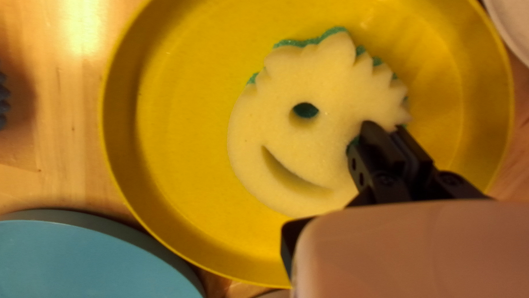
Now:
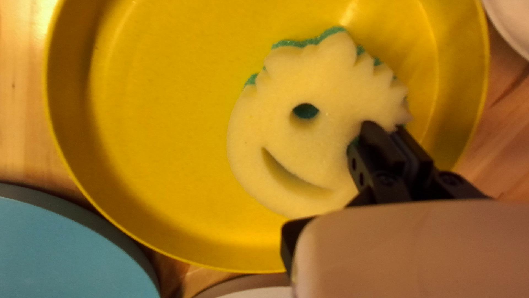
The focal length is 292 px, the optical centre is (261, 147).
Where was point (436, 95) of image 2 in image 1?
[464, 118]
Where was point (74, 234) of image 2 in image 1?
[127, 251]
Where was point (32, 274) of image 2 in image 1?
[92, 285]
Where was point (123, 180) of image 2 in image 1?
[169, 205]
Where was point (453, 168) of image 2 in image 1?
[484, 189]
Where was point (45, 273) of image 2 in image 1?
[103, 284]
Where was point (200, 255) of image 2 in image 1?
[239, 271]
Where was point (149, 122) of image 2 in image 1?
[190, 155]
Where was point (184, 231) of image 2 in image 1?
[224, 248]
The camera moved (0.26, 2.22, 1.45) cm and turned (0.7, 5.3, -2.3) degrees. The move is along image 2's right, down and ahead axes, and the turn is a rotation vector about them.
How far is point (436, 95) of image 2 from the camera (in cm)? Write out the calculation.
Same point in image 1: (464, 118)
Lens distortion: small
Corrected for the turn = (464, 118) rotated by (-0.7, -5.3, 2.3) degrees = (427, 130)
Shift in y = 130 - 95 = 35 px
Pixels from centre = 130 - 147 = -17 px
Depth = (focal length · move down - pixels from centre · move ahead) / shift = (292 · 2.22 - (-17) · 1.45) / 35 = (648.24 - (-24.65)) / 35 = 672.89 / 35 = 19.2 cm
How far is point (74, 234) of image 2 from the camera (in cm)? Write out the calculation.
Same point in image 1: (127, 251)
Lens distortion: small
Corrected for the turn = (127, 251) rotated by (-0.7, -5.3, 2.3) degrees = (88, 254)
Shift in y = 254 - 234 = 20 px
Pixels from centre = 254 - 147 = 107 px
Depth = (focal length · move down - pixels from centre · move ahead) / shift = (292 · 2.22 - 107 · 1.45) / 20 = (648.24 - 155.15) / 20 = 493.09 / 20 = 24.7 cm
